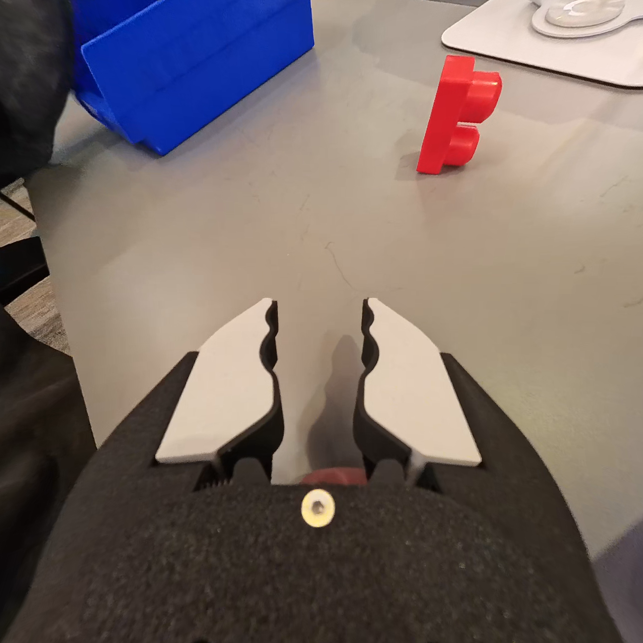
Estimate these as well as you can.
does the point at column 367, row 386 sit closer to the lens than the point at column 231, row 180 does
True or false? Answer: True
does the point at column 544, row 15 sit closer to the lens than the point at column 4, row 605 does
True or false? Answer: False
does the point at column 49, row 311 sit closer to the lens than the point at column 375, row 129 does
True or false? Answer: False
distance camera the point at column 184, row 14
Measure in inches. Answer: Approximately 10.2 inches
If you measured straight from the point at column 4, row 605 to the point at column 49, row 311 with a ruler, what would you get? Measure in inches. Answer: Approximately 63.8 inches
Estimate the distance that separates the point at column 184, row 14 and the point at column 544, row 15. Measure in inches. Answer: Approximately 14.3 inches
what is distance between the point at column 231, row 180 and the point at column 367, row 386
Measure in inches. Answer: Approximately 11.0 inches
